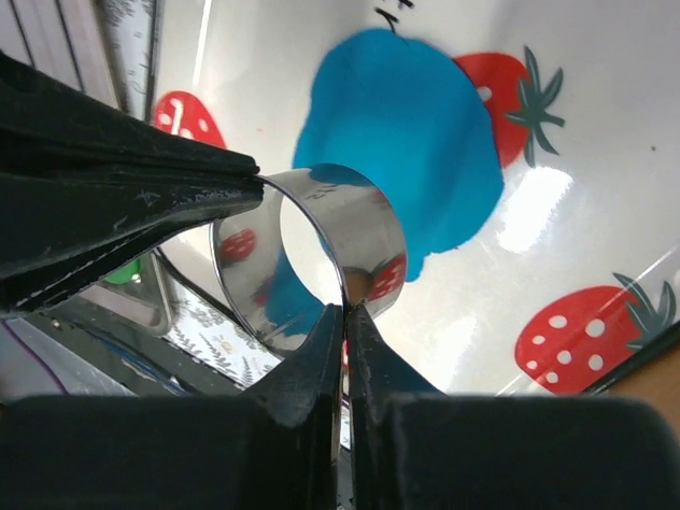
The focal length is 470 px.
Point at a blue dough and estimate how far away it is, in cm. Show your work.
Location: (396, 125)
Edges: (321, 63), (484, 223)
Size in pixels = √((484 − 321)² + (223 − 63)²) = 228 px
True size ≈ 10.0 cm
Distance from the camera = focal length × true size ÷ size in pixels = 470 × 10.0 ÷ 228 = 20.6 cm
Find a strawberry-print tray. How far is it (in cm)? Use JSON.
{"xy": [634, 85], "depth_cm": 15.5}
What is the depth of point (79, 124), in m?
0.101
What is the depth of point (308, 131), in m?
0.225
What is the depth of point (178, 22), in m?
0.228
